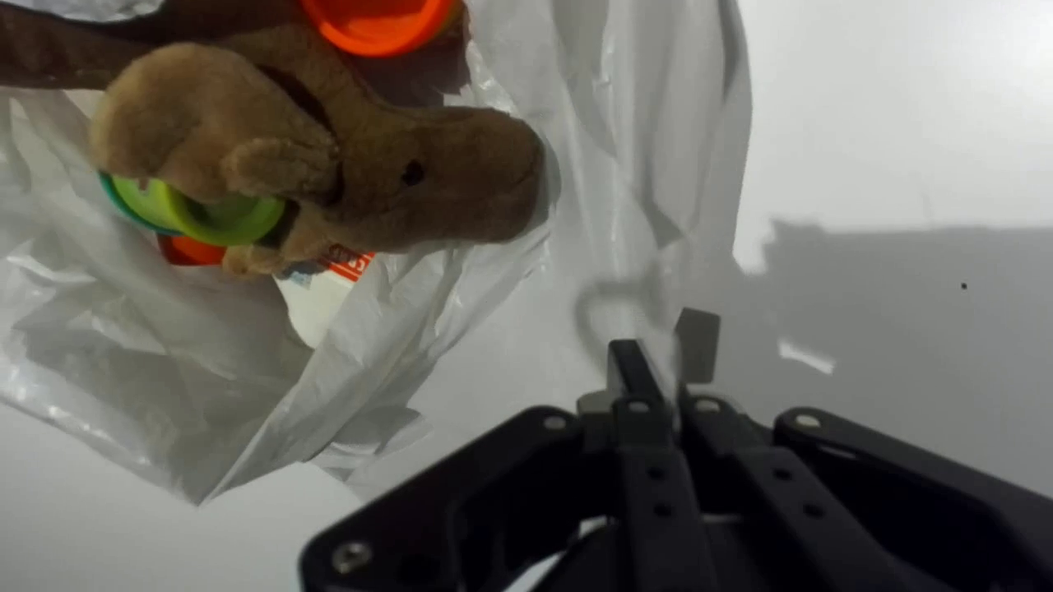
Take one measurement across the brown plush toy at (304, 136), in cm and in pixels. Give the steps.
Real size ≈ 12.1 cm
Edges: (90, 136), (536, 136)
Size in pixels = 536 - 90 = 446 px
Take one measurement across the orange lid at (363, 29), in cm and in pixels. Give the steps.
Real size ≈ 3.8 cm
Edges: (317, 29), (448, 29)
Size in pixels = 448 - 317 = 131 px
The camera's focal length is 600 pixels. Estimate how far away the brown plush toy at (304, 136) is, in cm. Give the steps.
Depth = focal length × real size / size in pixels = 600 × 12.1 / 446 = 16.3 cm
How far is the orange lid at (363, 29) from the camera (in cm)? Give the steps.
Depth = focal length × real size / size in pixels = 600 × 3.8 / 131 = 17.4 cm
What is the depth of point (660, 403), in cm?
13.4
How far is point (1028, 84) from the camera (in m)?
0.180
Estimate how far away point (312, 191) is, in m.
0.170
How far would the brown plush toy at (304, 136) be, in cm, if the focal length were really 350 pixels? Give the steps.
Depth = focal length × real size / size in pixels = 350 × 12.1 / 446 = 9.5 cm
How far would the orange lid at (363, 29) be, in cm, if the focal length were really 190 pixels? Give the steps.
Depth = focal length × real size / size in pixels = 190 × 3.8 / 131 = 5.5 cm
